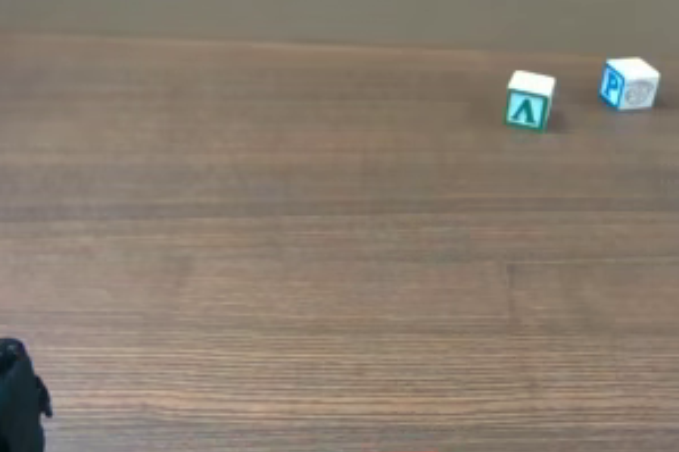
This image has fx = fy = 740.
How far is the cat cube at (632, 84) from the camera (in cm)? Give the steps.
Physical span: about 4.0 cm
Edges: (600, 84), (657, 84)
Span in pixels = 657 - 600 = 57 px
Depth = focal length * physical span / span in pixels = 740 * 4.0 / 57 = 51.9 cm
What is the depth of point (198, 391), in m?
0.30
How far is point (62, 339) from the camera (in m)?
0.32
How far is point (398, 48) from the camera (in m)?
0.61
